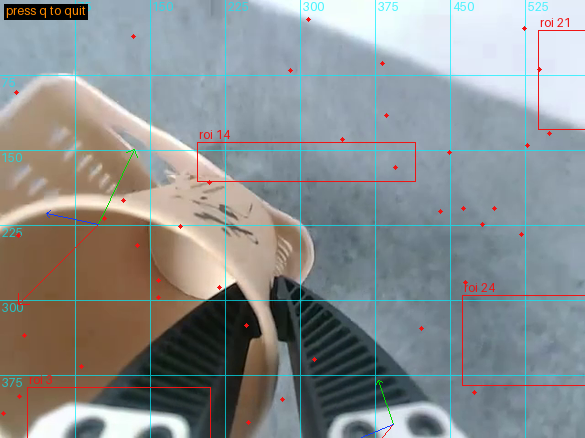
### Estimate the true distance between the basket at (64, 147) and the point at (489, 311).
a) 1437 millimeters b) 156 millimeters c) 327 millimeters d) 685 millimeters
c) 327 millimeters

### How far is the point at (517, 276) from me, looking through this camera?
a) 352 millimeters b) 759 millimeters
a) 352 millimeters

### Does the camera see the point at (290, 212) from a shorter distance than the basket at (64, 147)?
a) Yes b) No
b) No

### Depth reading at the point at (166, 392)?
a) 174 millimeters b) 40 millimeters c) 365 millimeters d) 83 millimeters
d) 83 millimeters

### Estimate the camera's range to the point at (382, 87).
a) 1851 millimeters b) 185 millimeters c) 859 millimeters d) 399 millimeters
d) 399 millimeters

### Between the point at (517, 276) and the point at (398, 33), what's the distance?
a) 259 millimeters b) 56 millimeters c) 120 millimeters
a) 259 millimeters

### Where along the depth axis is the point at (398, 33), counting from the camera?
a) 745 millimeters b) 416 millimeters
b) 416 millimeters

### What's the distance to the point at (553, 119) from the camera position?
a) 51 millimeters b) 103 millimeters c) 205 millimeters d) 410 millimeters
d) 410 millimeters

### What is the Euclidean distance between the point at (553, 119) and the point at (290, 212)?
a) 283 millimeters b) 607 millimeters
a) 283 millimeters

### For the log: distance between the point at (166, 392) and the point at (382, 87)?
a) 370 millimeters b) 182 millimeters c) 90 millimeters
a) 370 millimeters

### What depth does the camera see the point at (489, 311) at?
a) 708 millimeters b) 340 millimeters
b) 340 millimeters

